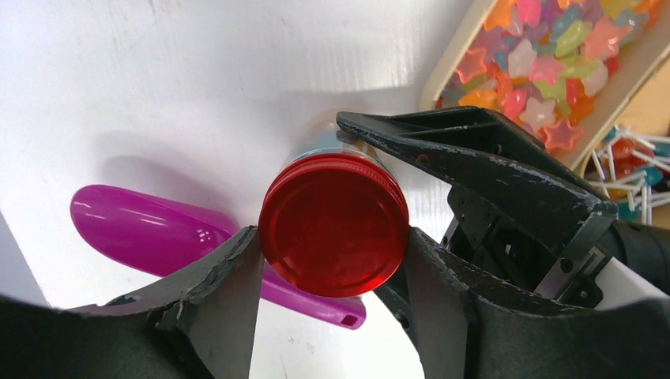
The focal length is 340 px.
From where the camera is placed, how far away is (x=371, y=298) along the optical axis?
30.5 centimetres

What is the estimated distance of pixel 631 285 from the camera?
0.367 ft

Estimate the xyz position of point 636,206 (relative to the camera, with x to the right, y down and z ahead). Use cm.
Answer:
(21.0, 1.0, 23.9)

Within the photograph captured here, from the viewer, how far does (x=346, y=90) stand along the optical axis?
238 mm

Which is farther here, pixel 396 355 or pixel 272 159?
pixel 396 355

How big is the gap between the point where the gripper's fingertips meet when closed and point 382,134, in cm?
5.2

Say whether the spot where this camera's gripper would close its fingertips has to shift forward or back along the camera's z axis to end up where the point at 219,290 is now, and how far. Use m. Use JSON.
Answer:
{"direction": "back", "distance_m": 0.061}

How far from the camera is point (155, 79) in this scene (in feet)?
0.78

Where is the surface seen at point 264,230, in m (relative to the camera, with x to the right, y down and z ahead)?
(-0.030, 0.015, 0.139)

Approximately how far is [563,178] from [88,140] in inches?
11.90

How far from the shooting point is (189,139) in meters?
0.25

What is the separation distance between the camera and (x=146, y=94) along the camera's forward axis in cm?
24.2

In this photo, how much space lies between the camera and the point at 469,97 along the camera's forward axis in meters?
0.21

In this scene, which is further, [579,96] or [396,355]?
[396,355]

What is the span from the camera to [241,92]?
0.788 feet

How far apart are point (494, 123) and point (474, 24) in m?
0.06

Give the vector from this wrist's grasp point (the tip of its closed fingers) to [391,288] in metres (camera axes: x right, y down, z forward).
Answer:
(0.029, 0.033, 0.034)

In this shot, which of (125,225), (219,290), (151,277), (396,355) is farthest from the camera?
(396,355)

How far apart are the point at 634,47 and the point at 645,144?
0.239ft

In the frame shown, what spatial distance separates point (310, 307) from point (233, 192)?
109 millimetres

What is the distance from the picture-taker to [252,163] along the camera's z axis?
0.26 meters

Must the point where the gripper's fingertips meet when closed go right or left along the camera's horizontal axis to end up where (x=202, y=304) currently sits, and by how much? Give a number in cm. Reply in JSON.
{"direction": "left", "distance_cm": 3.0}

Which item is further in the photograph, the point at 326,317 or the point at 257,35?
the point at 326,317

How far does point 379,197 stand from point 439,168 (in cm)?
3.2

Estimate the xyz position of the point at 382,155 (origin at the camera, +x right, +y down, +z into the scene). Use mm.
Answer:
(32, -28, 253)

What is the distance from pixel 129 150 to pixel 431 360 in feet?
0.84

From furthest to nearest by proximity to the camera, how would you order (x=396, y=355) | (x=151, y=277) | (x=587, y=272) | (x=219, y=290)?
(x=396, y=355)
(x=151, y=277)
(x=587, y=272)
(x=219, y=290)
